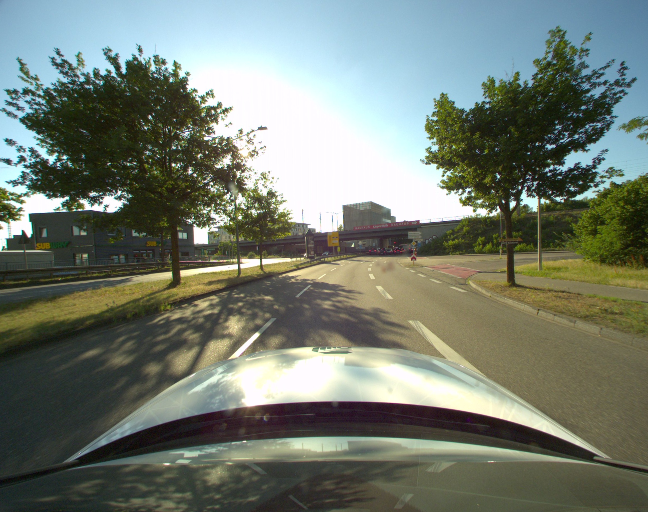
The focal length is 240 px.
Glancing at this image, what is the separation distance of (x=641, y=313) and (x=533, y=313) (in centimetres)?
172

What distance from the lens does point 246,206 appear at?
20190 millimetres

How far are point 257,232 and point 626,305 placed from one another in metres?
19.5

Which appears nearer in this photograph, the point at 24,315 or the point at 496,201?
the point at 24,315

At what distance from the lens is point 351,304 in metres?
7.54

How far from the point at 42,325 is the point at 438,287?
1221 centimetres

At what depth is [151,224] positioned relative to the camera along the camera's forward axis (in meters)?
7.96

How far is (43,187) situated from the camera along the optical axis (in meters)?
7.40

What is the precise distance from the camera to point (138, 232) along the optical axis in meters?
7.49

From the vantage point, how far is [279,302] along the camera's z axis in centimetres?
780

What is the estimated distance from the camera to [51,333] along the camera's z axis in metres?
4.24

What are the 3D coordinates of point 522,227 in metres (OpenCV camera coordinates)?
(33.71, -4.64, 42.21)

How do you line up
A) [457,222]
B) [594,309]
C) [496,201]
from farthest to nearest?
[457,222]
[496,201]
[594,309]

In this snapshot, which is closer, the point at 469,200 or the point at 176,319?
the point at 176,319

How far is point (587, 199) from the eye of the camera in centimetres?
1703

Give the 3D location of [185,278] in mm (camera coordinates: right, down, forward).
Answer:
(-8294, 1393, 14093)

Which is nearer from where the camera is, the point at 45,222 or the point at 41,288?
the point at 41,288

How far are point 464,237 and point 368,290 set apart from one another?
43316mm

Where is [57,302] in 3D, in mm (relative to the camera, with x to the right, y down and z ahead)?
(-8463, 1466, 7571)

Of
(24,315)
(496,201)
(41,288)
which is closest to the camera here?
(24,315)

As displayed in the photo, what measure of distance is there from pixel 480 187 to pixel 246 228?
652 inches

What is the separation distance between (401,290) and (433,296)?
63.6 inches

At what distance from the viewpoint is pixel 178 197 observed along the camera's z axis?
9042 mm
